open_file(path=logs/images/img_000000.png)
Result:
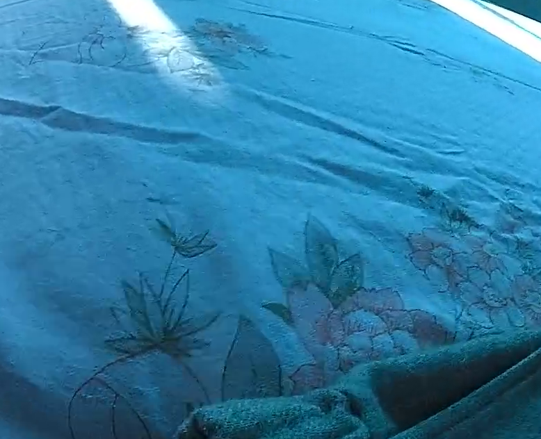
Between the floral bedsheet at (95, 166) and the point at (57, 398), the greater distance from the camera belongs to the floral bedsheet at (95, 166).
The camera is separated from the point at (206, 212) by 20.3 cm.
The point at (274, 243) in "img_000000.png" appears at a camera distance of 19.8 cm.
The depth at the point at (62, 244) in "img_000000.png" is 17.5 cm.
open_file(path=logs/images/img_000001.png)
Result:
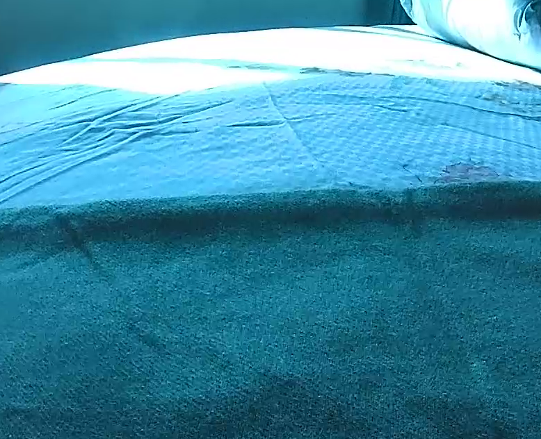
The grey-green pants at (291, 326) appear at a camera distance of 18.4 cm.
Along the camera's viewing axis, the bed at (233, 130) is 42.7 cm out.
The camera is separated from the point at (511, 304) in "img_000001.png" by 18.9 cm.
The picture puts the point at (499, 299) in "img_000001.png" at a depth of 19.2 cm.
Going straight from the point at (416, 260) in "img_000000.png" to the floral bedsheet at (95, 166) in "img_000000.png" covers 14.0 cm.
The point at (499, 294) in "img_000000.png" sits 20.6 cm from the camera.
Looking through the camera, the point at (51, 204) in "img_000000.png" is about 18.9 cm away.
